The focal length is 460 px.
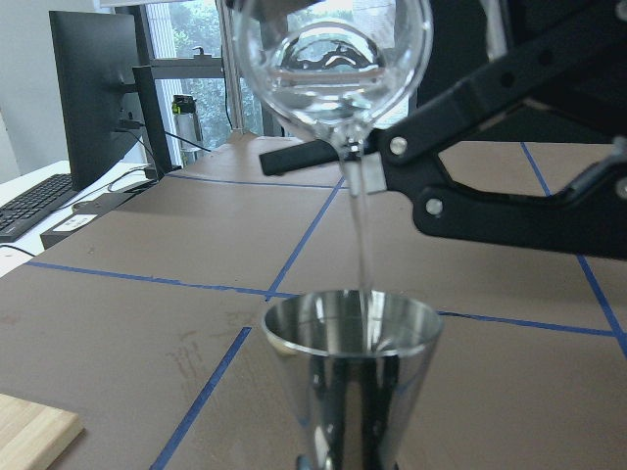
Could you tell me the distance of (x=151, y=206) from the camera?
2.916 ft

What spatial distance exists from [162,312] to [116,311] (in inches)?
2.32

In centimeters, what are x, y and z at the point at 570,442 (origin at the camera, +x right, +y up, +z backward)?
(20.9, -16.7, -36.9)

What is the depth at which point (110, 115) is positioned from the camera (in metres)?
1.003

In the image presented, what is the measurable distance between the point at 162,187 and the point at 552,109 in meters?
0.943

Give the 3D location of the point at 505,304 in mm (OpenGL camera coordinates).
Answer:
(228, -79, -545)

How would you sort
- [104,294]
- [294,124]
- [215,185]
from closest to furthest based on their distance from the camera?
[294,124] → [104,294] → [215,185]

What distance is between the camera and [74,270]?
66.6cm

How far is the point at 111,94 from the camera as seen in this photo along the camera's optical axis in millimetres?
1003

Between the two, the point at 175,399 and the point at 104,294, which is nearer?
the point at 175,399

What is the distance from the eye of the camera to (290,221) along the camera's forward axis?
79.3cm

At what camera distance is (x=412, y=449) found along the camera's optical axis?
0.370 metres

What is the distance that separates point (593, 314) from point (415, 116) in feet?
1.623

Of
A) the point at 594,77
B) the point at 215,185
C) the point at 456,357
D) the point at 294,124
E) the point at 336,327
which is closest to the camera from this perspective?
the point at 594,77

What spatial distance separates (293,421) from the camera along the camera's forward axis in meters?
0.403

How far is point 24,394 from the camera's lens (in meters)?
0.445

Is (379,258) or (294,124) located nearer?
(294,124)

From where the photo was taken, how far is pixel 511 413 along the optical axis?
1.306ft

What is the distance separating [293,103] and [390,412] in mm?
124

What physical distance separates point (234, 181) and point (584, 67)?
35.92 inches

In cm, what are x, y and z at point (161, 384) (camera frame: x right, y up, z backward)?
(-15.1, -14.5, -45.1)

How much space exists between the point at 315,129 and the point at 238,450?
311 mm

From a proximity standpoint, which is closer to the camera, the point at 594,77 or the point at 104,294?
the point at 594,77
